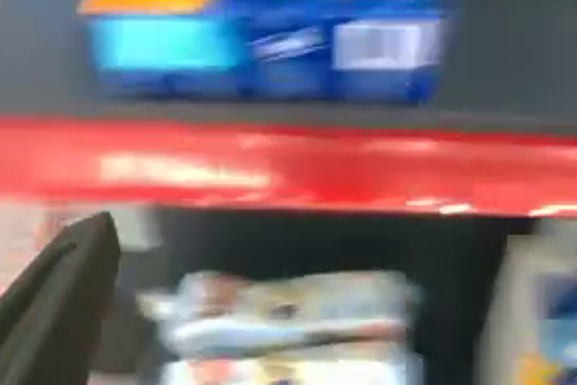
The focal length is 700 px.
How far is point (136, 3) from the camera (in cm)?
30.7
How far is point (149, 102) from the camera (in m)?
0.34
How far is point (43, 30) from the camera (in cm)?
38.5
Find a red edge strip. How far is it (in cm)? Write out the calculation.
Location: (68, 161)
Opposite edges: (476, 212), (479, 133)
Span in pixels = sqrt((479 - 476)^2 + (212 - 133)^2) = 79 px
Physical span ≈ 3.8 cm
Depth = focal length * physical span / span in pixels = 700 * 3.8 / 79 = 33.7 cm
